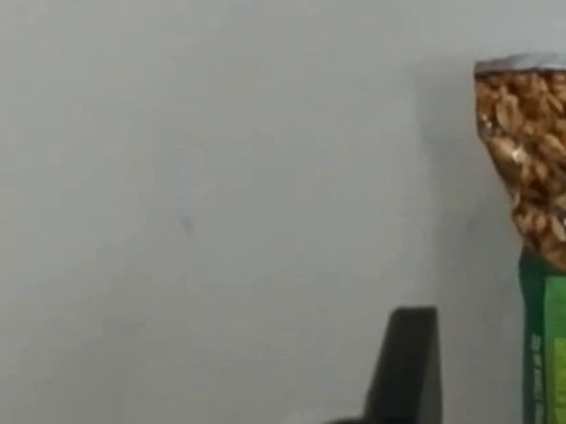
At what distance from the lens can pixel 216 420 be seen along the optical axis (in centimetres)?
23.6

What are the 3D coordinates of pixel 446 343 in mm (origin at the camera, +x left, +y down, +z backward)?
(-38, 31, -224)

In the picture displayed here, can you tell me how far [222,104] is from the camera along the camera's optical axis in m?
0.219

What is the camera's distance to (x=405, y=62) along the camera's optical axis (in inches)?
8.31

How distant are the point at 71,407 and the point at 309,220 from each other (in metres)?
0.070

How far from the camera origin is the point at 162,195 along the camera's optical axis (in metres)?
0.225

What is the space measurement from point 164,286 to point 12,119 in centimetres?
4.7

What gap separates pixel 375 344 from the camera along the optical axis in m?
0.227

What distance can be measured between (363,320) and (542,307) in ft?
0.149

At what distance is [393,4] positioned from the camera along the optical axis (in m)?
0.209

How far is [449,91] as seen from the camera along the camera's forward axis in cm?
21.1

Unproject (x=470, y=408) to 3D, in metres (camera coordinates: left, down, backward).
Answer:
(-0.044, 0.047, -0.228)

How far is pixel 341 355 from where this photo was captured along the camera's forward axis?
0.750 ft

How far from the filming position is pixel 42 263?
0.763 feet

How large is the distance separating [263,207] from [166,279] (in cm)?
2.7

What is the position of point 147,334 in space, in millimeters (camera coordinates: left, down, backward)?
(29, 28, -233)
